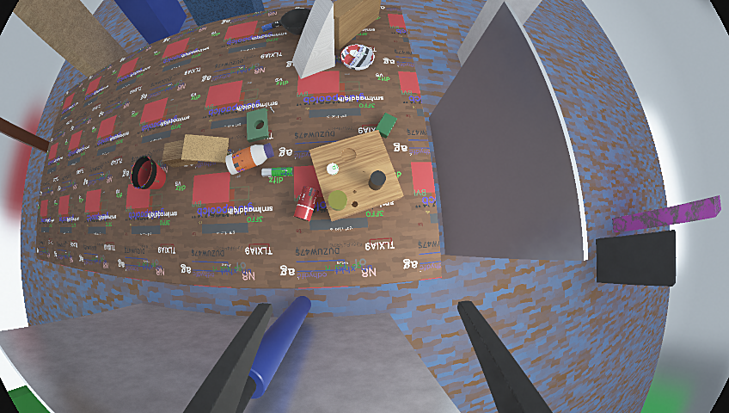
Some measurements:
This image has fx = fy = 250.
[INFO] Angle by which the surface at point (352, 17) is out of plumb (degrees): 0
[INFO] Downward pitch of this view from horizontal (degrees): 80
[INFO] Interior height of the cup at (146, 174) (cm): 7
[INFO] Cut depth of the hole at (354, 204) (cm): 1
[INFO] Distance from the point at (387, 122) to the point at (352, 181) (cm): 16
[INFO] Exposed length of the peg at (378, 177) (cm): 4
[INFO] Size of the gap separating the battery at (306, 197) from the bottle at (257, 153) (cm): 9
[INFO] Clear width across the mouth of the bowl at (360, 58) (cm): 8
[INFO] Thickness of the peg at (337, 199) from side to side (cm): 3
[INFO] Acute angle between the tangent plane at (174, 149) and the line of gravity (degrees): 90
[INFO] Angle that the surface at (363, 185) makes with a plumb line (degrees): 90
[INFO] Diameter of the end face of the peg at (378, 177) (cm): 3
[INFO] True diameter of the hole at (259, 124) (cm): 2
